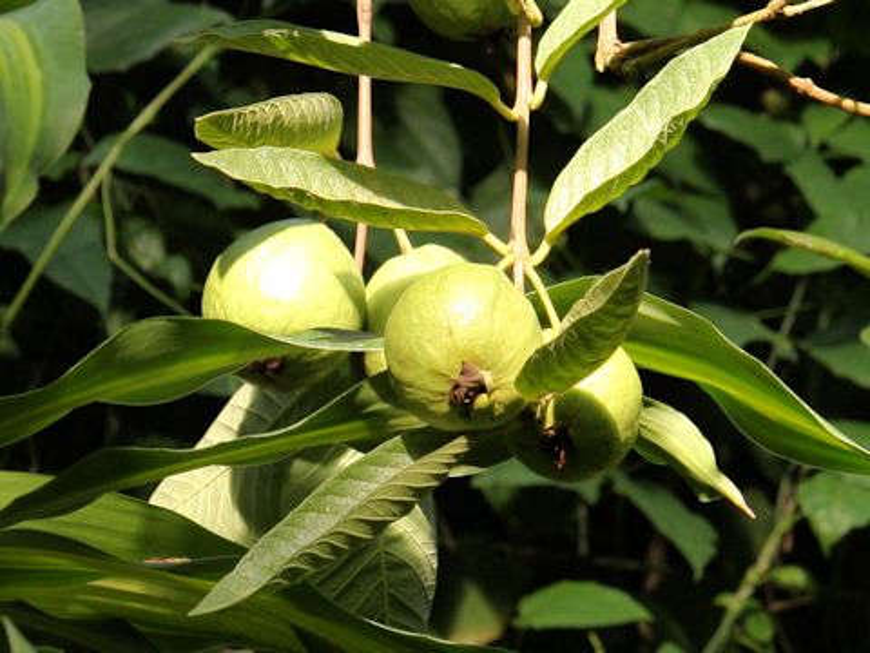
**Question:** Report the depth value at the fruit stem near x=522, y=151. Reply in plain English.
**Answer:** It's roughly 945 millimeters from the lens.

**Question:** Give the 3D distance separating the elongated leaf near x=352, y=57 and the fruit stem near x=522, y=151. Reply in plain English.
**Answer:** That's roughly 74 millimeters.

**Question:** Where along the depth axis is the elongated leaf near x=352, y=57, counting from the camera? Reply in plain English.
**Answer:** 945 millimeters or so.

